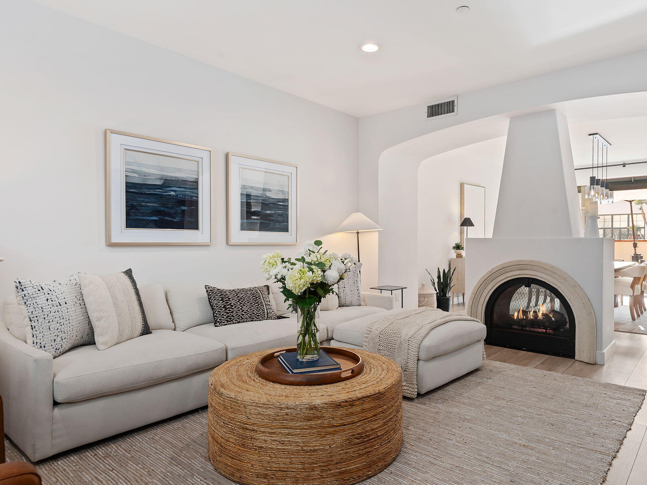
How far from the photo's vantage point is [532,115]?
3980mm

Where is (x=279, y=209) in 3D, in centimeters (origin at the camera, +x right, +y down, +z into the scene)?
(-43, -33, 436)

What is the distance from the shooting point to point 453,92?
426 centimetres

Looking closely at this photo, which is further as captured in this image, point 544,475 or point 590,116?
point 590,116

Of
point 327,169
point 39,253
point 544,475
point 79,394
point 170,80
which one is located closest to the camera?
point 544,475

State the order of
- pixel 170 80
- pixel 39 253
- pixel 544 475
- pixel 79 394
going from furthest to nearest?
pixel 170 80 > pixel 39 253 > pixel 79 394 > pixel 544 475

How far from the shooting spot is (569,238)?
12.1 feet

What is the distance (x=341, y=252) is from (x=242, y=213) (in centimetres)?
141

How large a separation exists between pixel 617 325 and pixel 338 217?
3.72 m

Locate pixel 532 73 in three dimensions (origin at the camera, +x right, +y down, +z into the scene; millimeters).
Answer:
(1879, -1514, 3716)

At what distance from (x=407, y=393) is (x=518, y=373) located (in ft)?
3.61

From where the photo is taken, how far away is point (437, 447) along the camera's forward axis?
2.12 meters

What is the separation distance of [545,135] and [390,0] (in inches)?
83.5

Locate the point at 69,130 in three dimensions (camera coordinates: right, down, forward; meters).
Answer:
(-1.71, -0.76, 3.06)

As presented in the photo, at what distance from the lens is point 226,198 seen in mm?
3937

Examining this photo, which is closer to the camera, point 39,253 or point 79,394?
point 79,394

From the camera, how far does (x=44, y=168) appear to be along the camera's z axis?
9.73ft

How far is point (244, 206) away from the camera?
4.06 metres

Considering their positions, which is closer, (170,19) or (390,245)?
(170,19)

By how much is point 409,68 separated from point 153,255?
2639mm

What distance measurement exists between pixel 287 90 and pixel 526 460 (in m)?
3.74

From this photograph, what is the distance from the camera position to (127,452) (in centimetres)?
222

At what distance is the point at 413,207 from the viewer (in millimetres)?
5558
